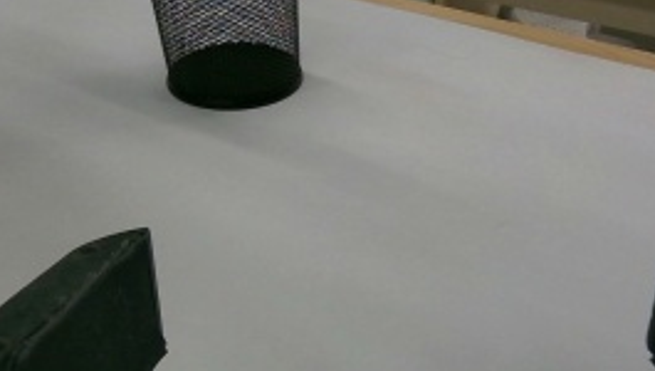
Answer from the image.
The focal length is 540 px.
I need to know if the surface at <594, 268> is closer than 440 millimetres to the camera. yes
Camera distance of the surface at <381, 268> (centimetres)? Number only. 21.1
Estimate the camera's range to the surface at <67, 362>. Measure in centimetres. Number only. 6.6
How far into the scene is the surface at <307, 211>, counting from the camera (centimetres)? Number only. 23.9
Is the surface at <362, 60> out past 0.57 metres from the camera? no
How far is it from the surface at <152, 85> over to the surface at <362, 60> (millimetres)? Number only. 137
